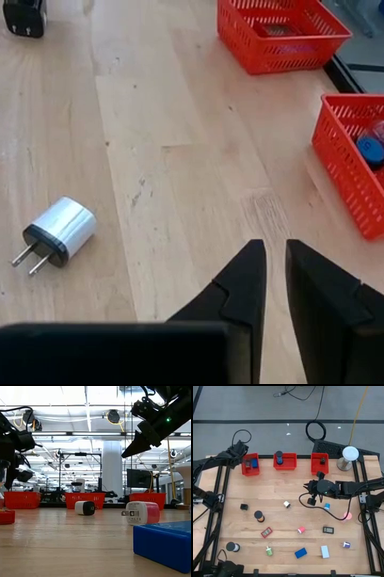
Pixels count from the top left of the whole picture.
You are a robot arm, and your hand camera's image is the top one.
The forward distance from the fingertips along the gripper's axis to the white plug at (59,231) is 9.7 centimeters.
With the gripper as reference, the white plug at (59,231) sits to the left.
